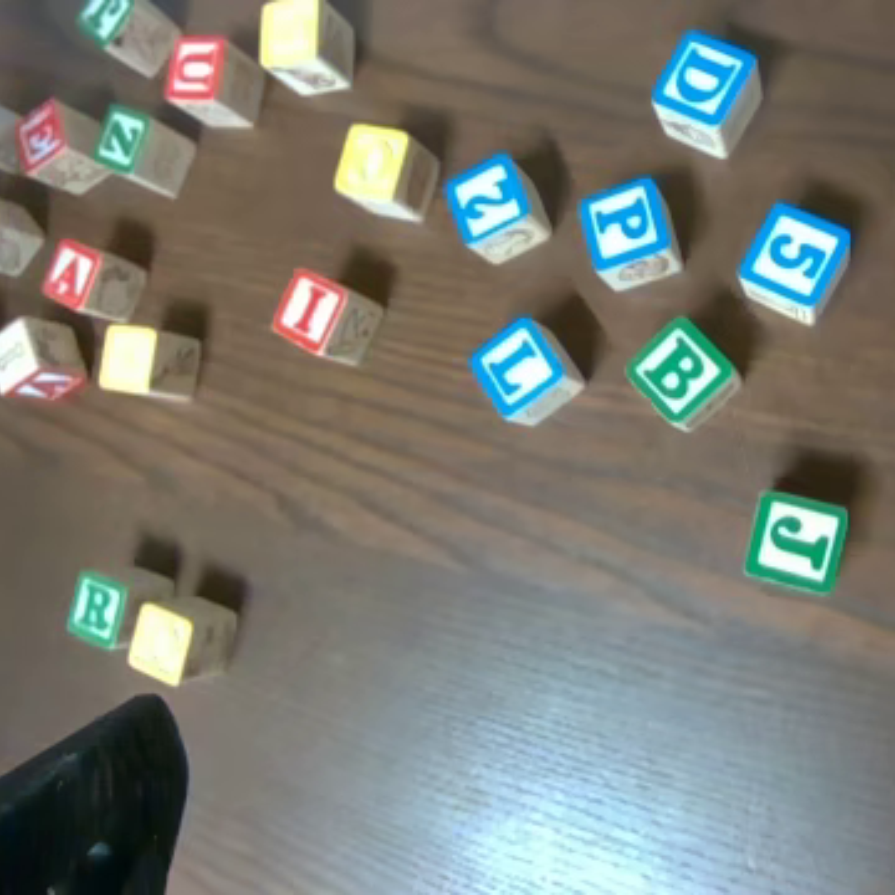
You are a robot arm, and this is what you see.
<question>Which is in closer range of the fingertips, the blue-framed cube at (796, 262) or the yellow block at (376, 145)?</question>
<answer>the blue-framed cube</answer>
